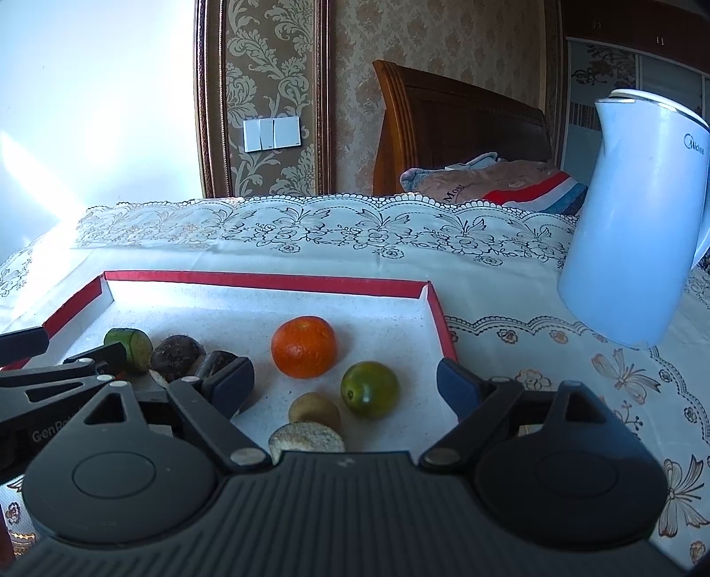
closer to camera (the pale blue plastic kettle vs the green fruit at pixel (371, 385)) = green fruit
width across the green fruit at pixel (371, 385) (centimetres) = 3
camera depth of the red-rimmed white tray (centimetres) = 27
